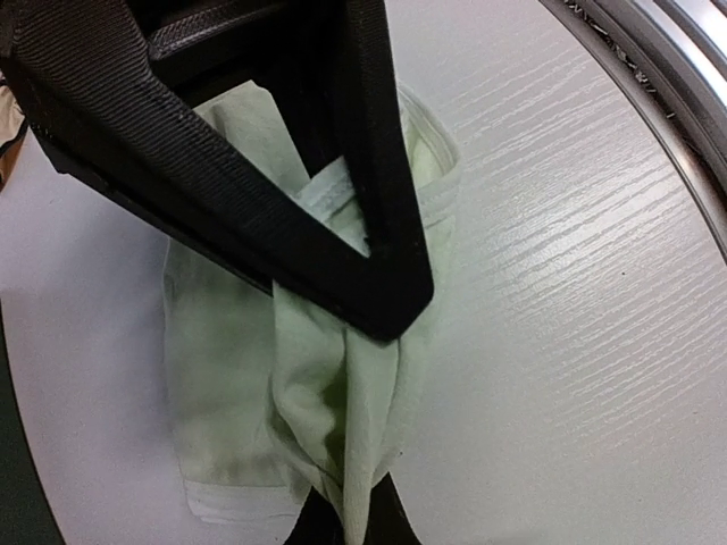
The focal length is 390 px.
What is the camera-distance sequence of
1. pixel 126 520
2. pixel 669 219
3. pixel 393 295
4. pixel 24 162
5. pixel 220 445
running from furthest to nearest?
pixel 24 162 → pixel 126 520 → pixel 220 445 → pixel 669 219 → pixel 393 295

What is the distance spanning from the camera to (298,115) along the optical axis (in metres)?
0.084

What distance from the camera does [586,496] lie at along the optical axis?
93 mm

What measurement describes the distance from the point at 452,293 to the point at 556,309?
1.32 inches

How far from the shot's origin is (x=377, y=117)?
6.5 centimetres

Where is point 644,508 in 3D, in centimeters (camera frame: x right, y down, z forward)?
(9.6, 8.0, 8.5)

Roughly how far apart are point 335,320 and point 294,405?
0.020 meters

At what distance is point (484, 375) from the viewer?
112 millimetres

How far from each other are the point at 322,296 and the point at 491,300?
7.0cm

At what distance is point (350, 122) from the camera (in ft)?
0.228

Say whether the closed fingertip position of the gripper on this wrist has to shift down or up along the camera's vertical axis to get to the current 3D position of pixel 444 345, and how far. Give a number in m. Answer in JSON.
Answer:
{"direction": "up", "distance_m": 0.027}

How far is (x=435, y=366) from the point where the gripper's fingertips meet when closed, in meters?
0.042

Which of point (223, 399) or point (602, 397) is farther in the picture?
point (223, 399)

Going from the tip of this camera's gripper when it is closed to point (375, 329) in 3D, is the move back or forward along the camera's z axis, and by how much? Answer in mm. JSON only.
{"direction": "back", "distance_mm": 22}

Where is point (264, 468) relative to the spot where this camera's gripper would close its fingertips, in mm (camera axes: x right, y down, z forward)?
(-33, 23, 36)

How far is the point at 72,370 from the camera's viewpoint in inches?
7.31

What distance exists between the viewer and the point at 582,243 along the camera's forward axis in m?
0.107

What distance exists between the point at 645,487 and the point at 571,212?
0.096 meters

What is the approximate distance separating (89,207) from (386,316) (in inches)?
8.54

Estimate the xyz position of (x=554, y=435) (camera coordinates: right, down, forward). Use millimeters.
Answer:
(63, 53, 101)

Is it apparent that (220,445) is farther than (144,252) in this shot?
No

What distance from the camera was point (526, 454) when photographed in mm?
103

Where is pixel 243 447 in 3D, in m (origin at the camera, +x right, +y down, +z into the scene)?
(-0.042, 0.070, 0.133)

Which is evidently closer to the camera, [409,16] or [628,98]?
[628,98]

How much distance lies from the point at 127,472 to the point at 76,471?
62 millimetres

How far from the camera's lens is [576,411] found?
100 mm

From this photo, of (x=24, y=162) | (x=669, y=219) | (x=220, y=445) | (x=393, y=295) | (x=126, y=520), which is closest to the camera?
(x=393, y=295)
